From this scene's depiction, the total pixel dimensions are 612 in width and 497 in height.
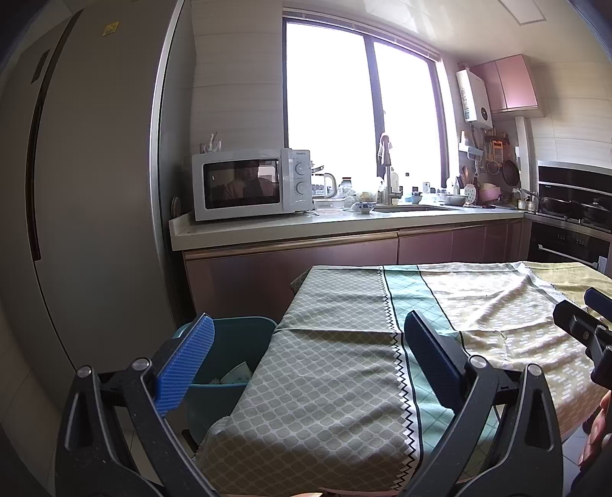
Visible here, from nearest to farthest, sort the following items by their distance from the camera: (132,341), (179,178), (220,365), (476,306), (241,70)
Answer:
(476,306) < (220,365) < (132,341) < (179,178) < (241,70)

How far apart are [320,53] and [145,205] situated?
4.952 feet

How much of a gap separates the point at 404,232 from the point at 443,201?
35.67 inches

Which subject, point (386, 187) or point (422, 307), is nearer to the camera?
point (422, 307)

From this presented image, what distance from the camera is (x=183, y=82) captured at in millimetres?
683

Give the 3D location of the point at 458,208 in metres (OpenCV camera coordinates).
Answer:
(0.929, -0.238, 1.233)

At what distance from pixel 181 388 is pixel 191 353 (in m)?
0.017

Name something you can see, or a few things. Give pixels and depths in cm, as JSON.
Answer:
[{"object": "kitchen counter", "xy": [306, 226], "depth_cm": 70.0}]

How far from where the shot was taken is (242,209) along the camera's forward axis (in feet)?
2.675

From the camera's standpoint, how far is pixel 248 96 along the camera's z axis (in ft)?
3.403

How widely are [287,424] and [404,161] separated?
5.905 ft

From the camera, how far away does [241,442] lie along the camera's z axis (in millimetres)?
137

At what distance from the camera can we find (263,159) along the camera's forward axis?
79.5 centimetres

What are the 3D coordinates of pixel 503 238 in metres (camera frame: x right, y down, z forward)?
(1.282, -0.056, 1.152)

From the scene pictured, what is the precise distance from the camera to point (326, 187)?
120.7 cm

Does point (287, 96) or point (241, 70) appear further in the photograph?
point (287, 96)

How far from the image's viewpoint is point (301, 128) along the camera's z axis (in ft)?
4.274

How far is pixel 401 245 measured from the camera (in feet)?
2.719
